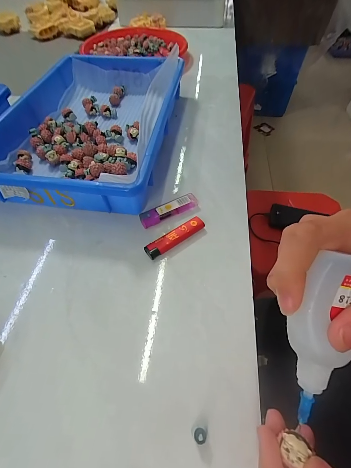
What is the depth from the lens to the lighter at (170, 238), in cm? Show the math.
Opposite edges: (147, 254), (203, 221)
Real span across the line of sight: about 7.9 cm
Apparent span = sqrt((203 - 147)^2 + (254 - 221)^2) = 65 px
Focal length: about 250 px
Depth = focal length * real span / apparent span = 250 * 7.9 / 65 = 30.4 cm
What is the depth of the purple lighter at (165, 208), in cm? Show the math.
Opposite edges: (141, 223), (196, 199)
Real span across the line of sight: about 7.9 cm
Apparent span = sqrt((196 - 141)^2 + (223 - 199)^2) = 60 px
Depth = focal length * real span / apparent span = 250 * 7.9 / 60 = 32.9 cm
